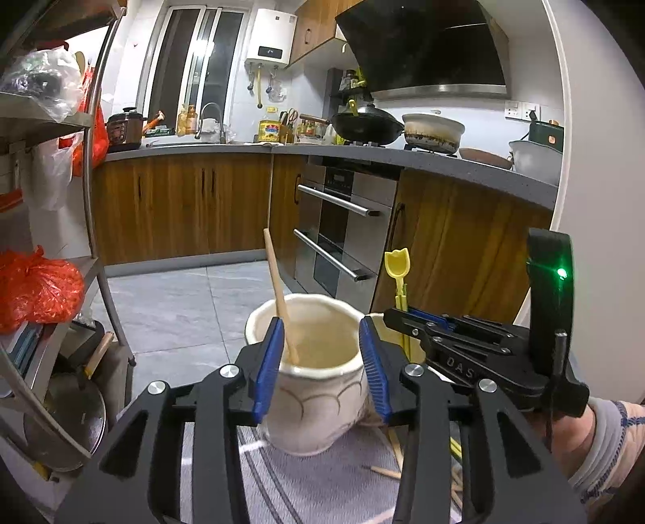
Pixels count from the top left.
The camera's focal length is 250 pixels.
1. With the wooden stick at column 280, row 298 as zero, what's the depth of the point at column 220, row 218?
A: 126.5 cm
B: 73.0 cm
A
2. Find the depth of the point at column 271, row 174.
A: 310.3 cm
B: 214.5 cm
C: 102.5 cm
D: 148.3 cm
D
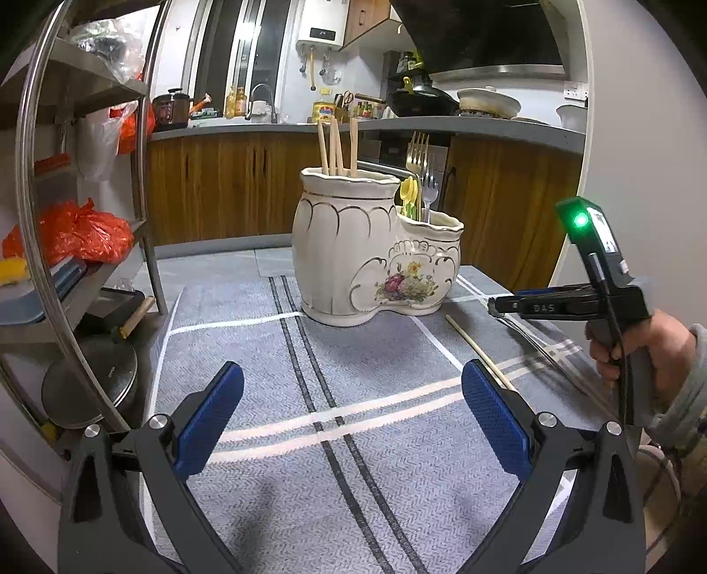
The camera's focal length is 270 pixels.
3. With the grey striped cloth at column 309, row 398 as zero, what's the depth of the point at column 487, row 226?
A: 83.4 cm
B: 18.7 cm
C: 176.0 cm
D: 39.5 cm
D
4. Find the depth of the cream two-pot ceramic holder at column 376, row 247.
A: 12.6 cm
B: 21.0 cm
B
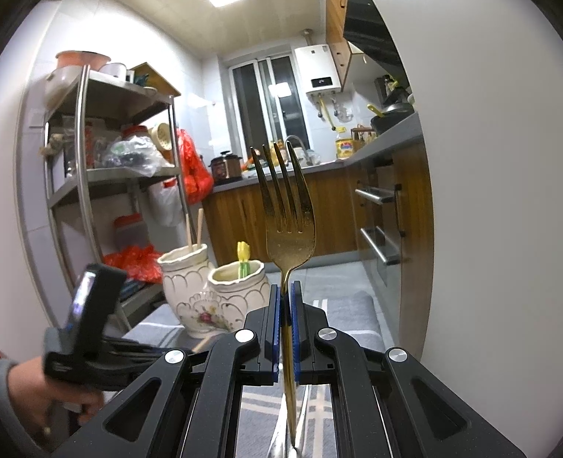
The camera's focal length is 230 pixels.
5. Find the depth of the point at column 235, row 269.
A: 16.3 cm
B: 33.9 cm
B
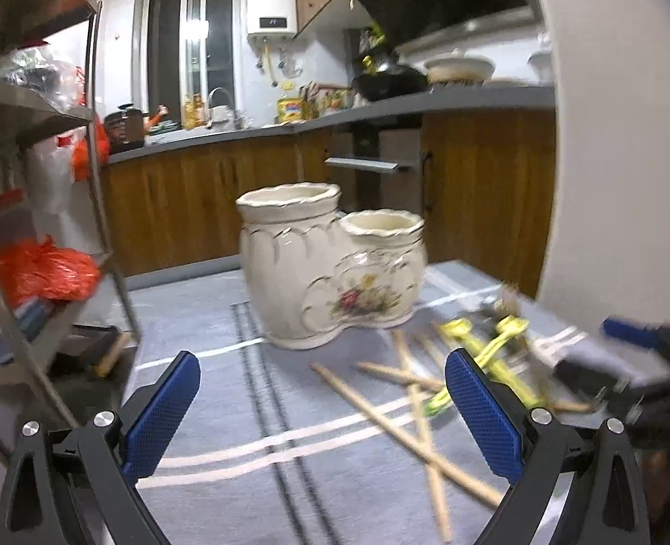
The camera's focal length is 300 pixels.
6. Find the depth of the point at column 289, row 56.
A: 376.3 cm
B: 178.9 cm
B
